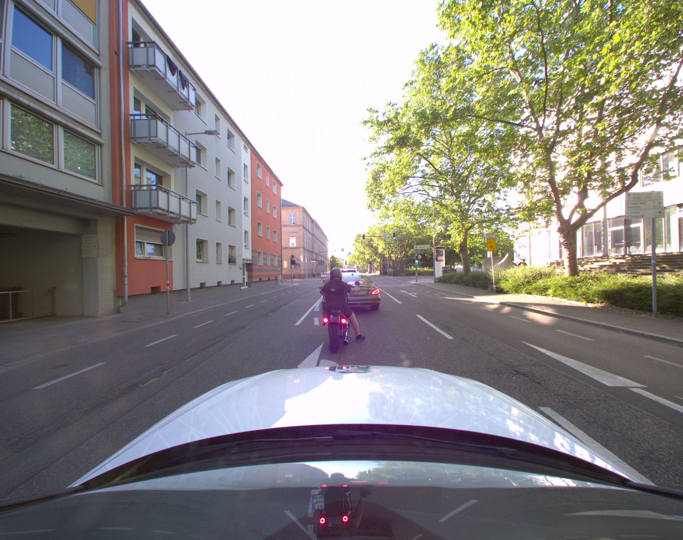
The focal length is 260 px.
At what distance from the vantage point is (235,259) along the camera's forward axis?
62.4 feet

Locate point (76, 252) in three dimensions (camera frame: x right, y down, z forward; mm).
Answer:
(-9569, -564, 9072)

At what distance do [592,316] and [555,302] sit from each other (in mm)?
2775

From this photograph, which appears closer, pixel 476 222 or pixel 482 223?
pixel 476 222

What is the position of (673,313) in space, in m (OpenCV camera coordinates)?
(8.94, 1.22, 6.97)

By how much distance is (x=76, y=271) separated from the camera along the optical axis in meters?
9.07

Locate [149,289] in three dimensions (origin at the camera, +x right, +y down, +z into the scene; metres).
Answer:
(-8.35, 0.86, 10.81)

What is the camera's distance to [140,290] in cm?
1036

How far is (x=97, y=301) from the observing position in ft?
29.1

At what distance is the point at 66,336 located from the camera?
6.57 meters

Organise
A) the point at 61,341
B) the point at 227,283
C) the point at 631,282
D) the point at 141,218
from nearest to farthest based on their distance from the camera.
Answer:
the point at 61,341 < the point at 631,282 < the point at 141,218 < the point at 227,283

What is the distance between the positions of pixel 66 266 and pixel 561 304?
60.0 ft

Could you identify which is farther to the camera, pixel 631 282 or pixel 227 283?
pixel 227 283

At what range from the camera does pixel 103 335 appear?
6.77 m

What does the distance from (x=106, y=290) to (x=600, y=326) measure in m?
15.6

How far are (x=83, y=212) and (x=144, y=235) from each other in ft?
8.86

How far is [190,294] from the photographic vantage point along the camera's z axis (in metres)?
13.8

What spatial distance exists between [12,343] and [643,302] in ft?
54.6

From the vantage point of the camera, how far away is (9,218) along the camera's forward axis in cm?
695

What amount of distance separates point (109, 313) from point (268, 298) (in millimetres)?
7215

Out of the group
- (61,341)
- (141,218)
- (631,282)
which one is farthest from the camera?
(141,218)

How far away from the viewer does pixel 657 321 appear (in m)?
6.66

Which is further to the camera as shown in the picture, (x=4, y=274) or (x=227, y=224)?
(x=227, y=224)
